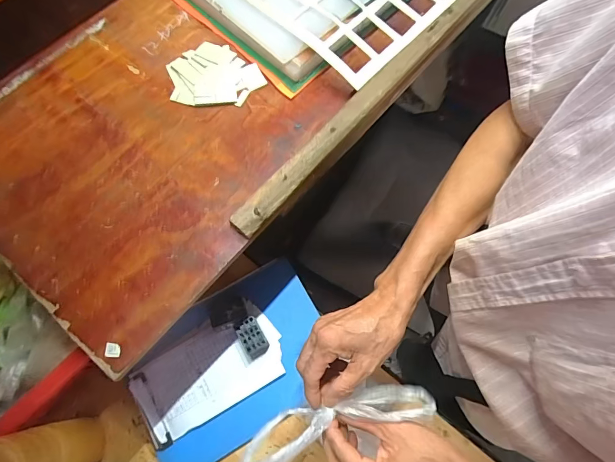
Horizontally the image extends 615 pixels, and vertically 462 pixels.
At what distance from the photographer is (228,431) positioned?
1.890 ft

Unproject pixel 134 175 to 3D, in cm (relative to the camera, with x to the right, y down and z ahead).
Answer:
(-22.9, -7.4, 50.2)

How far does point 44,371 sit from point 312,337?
40.9cm

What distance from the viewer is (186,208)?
0.48 metres

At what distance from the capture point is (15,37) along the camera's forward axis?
2.052ft

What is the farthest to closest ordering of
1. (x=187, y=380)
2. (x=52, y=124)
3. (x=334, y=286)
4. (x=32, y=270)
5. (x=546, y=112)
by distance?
(x=334, y=286), (x=187, y=380), (x=52, y=124), (x=32, y=270), (x=546, y=112)

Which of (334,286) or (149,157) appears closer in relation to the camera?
(149,157)

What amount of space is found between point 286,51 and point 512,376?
488mm

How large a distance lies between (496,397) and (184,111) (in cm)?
51.8

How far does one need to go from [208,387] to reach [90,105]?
1.490 feet

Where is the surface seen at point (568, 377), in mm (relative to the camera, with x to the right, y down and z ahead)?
(190, 107, 276)

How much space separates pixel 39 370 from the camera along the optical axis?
542mm

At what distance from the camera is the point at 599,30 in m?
0.28

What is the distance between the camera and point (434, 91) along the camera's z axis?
1556 mm

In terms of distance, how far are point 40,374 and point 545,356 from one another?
629mm

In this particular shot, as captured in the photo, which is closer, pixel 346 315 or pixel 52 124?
pixel 346 315

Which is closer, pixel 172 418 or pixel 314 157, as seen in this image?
pixel 314 157

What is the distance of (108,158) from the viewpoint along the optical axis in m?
0.51

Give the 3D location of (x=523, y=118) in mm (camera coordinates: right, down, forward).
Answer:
(208, -108, 364)

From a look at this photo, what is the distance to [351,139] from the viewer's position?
20.96 inches

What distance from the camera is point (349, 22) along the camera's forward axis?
0.55 m

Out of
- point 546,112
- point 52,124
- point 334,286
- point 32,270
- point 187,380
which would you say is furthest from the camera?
point 334,286

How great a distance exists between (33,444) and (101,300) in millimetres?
173
